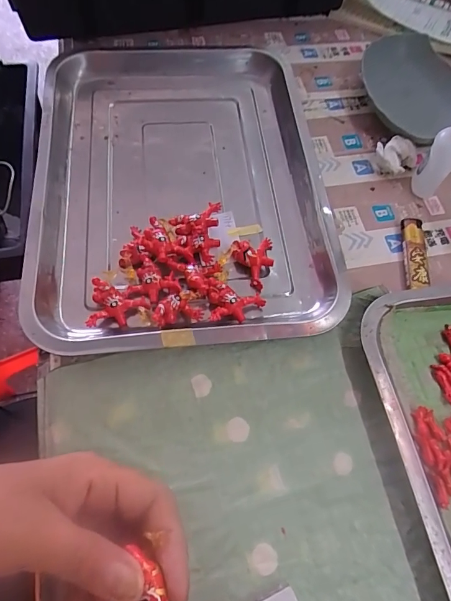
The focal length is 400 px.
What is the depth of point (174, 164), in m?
0.367
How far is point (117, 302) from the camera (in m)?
0.314
